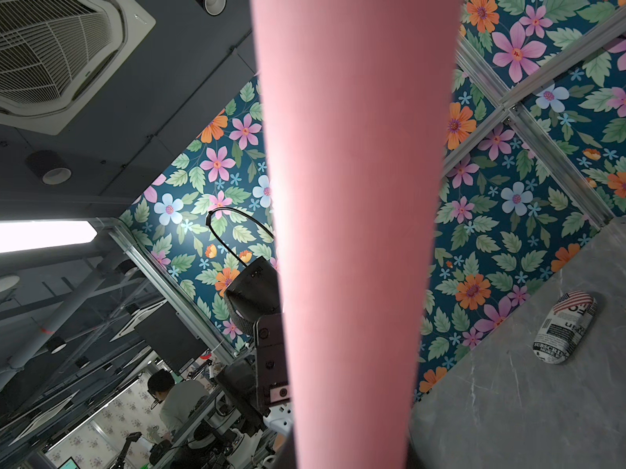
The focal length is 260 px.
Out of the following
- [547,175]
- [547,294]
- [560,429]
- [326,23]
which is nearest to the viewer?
[326,23]

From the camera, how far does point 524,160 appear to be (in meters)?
0.679

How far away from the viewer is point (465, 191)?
0.708 meters

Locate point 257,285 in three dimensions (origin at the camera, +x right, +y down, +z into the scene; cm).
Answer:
(-5.7, 5.0, 28.7)

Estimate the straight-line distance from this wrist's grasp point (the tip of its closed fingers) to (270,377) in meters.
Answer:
0.130

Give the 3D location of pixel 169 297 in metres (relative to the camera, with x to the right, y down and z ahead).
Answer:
(-0.412, 0.169, 0.813)

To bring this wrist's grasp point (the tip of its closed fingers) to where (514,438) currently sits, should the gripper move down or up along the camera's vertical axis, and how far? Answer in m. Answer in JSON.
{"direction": "down", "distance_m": 0.291}

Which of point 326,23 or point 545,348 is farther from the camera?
point 545,348

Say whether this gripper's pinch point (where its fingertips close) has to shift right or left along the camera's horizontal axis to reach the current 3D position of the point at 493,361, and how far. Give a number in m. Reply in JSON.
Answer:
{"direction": "right", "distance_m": 0.418}

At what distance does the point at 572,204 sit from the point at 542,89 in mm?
327

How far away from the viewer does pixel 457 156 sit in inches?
27.10

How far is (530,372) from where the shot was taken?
0.499 metres

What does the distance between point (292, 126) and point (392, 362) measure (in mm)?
53

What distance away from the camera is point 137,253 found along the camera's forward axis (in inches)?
32.03

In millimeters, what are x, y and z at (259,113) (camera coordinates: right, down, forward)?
(-152, -330, 776)

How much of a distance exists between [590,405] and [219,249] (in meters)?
0.868

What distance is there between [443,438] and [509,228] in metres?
0.532

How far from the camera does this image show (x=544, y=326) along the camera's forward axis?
502 mm

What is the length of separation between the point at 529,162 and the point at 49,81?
2378mm

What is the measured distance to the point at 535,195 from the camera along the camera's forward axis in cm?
68.2

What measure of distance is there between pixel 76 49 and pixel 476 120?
2.085 meters

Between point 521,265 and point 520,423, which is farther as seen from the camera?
point 521,265

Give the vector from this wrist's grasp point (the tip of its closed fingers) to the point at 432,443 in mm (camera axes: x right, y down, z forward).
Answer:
(254, 378, 466)

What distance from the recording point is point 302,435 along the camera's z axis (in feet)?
0.224

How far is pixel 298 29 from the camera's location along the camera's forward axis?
47 mm

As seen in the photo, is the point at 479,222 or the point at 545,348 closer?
the point at 545,348

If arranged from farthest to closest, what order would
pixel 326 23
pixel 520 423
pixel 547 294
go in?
pixel 547 294, pixel 520 423, pixel 326 23
